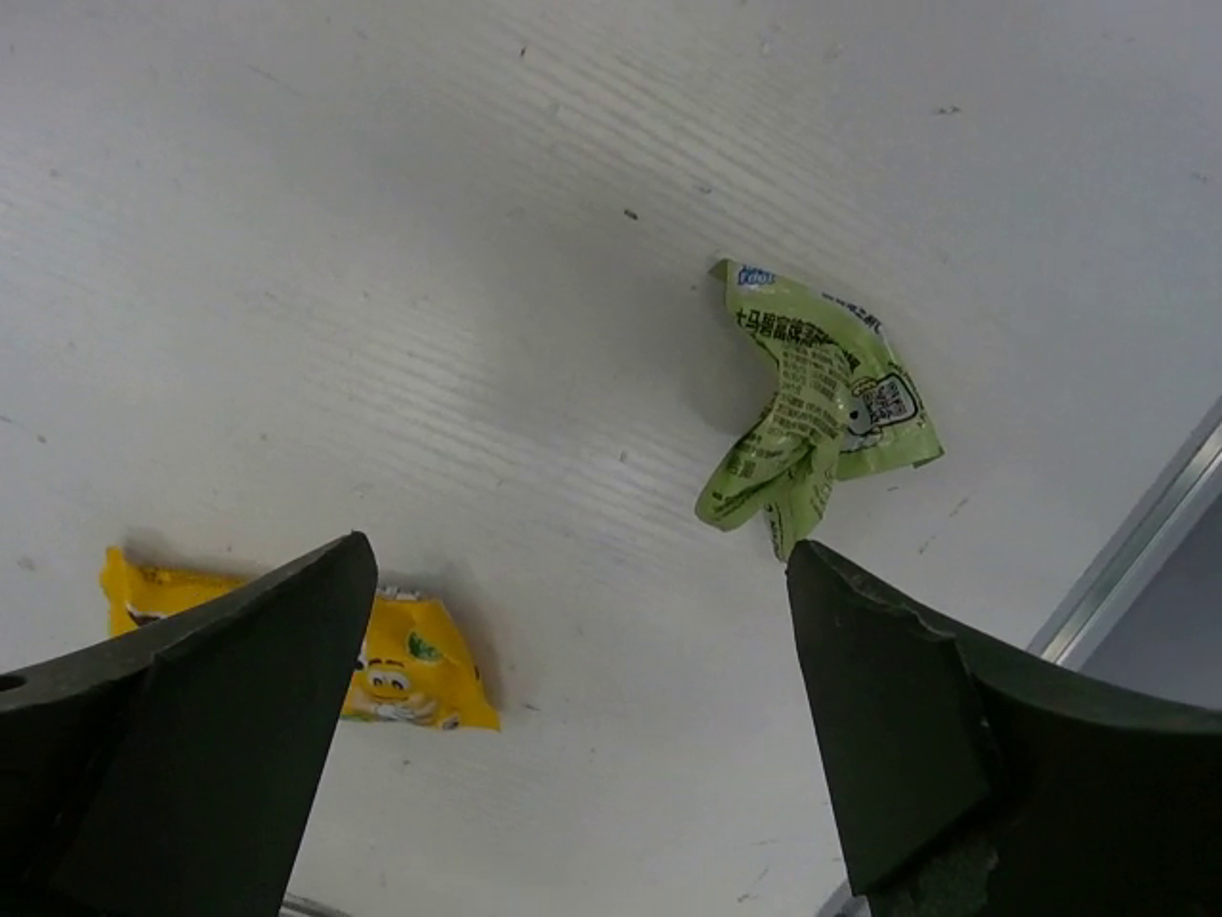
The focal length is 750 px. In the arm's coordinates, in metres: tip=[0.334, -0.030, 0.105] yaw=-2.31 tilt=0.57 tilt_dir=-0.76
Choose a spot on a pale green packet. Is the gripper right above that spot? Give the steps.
Pale green packet: at (846, 415)
Going straight down, the gripper lands at: (589, 431)
Gap right in the image ≈ 0.070 m
Gap up in the image ≈ 0.014 m
Image right, in the arm's axes = (cos(yaw), sin(yaw)) = (cos(-2.31), sin(-2.31)) = (-0.674, -0.739)
Image up, in the arm's axes = (-sin(yaw), cos(yaw)) = (0.739, -0.674)
Move = gap right * image right + gap up * image up = 0.070 * (-0.674, -0.739) + 0.014 * (0.739, -0.674) = (-0.037, -0.061) m
New position = tip + move = (0.334, -0.030) + (-0.037, -0.061) = (0.297, -0.091) m
Length of the move = sqrt((-0.037)^2 + (-0.061)^2) = 0.071 m
Lined up (within 0.02 m)? 0.071 >= 0.02, so no
